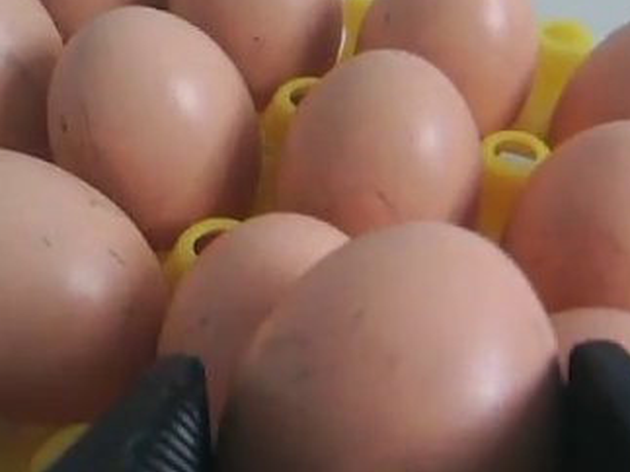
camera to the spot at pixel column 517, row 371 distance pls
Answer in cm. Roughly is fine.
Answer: Depth: 11 centimetres.
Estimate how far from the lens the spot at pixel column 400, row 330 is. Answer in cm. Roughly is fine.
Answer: It's about 11 centimetres away.
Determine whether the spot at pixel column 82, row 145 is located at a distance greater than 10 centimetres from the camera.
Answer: Yes.
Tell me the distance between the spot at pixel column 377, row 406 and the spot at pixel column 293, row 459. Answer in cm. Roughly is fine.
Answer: I'd say 1 centimetre.
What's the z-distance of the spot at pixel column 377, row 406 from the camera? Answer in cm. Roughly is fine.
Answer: Around 10 centimetres.
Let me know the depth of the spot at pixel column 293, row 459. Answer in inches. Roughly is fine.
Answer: Close to 4 inches.
